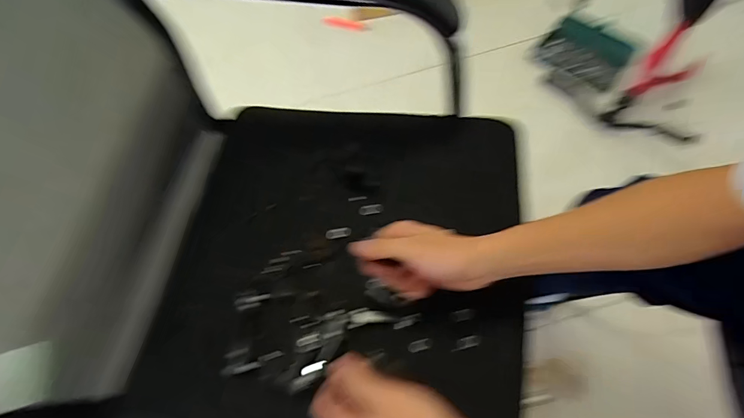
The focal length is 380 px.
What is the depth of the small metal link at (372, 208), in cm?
48.2
